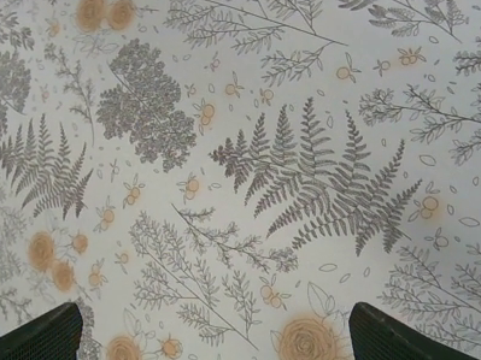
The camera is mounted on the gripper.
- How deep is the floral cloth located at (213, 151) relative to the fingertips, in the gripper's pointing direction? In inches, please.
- ~8.6 in
